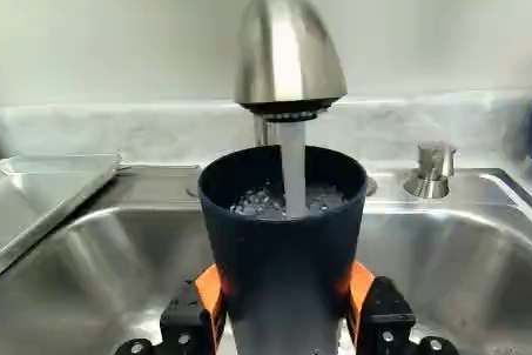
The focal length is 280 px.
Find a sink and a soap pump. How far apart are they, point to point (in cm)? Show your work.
Sink: at (459, 278), depth ~ 34.7 cm
Soap pump: at (432, 171), depth ~ 33.7 cm
Difference across the image ~ 13.6 cm
Depth difference = 34.7 - 33.7 = 1.0 cm
Distance = sqrt(difference across the image**2 + depth difference**2) = sqrt(13.6**2 + 1.0**2) = 13.6 cm
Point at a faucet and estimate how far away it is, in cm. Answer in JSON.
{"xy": [290, 51], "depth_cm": 11.8}
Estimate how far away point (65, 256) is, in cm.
34.6
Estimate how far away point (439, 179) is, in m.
0.342
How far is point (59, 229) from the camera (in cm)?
33.9
